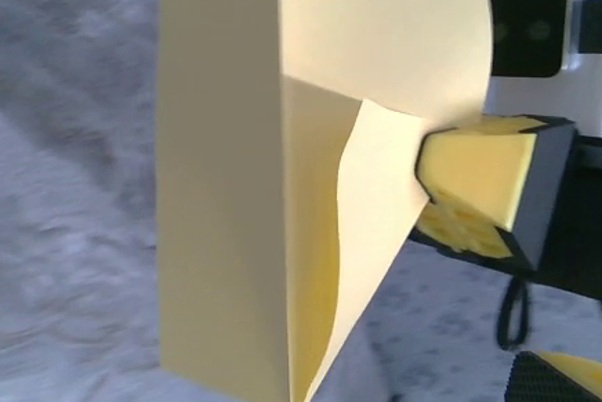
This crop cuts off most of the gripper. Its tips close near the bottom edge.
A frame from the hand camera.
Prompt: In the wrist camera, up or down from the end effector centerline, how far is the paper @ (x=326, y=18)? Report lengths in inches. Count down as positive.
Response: -1.7

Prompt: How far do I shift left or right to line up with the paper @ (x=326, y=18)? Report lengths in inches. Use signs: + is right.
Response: 1.0

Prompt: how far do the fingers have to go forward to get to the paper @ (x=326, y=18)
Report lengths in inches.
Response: 4.4

